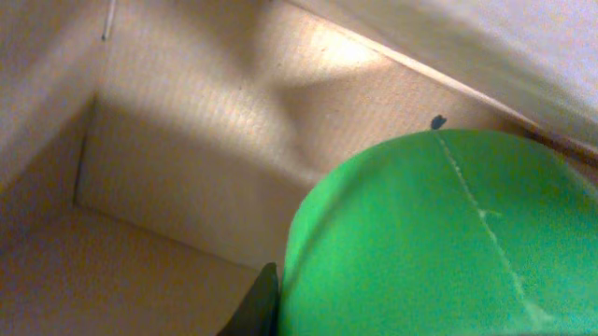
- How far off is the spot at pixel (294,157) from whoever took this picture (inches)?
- 5.7 in
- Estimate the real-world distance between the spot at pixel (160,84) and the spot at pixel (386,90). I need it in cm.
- 9.9 cm
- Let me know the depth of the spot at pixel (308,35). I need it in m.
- 0.122 m
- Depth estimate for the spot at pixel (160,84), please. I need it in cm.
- 13.3 cm
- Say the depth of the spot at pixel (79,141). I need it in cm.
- 14.2 cm
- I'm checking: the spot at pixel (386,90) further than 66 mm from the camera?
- yep
